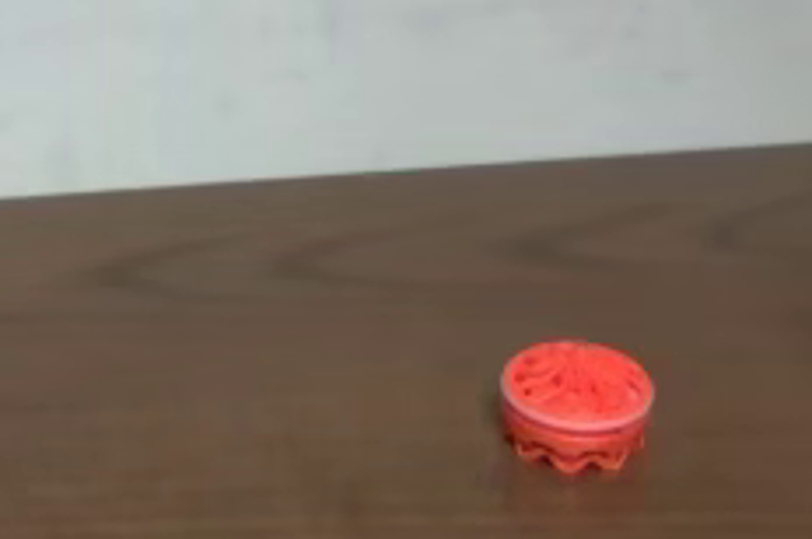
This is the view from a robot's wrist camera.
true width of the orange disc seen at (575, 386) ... 0.049 m.
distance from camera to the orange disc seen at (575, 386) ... 0.391 m.
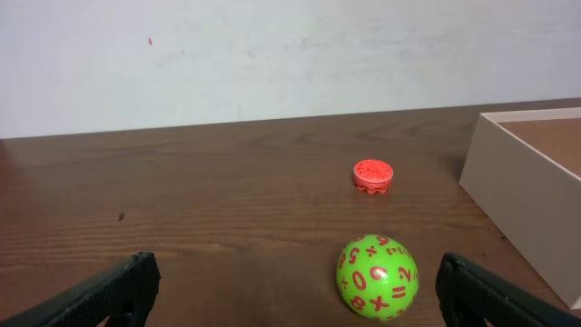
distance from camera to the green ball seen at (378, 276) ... 0.213 m.
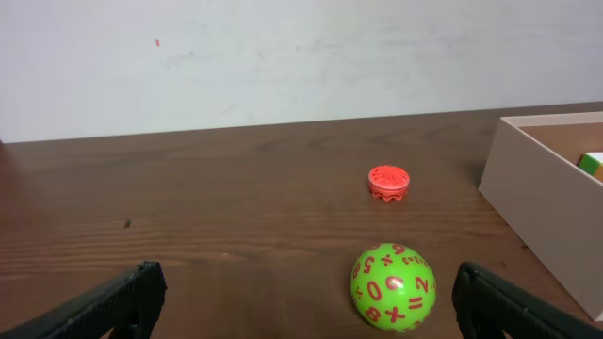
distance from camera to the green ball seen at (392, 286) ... 0.213 m.
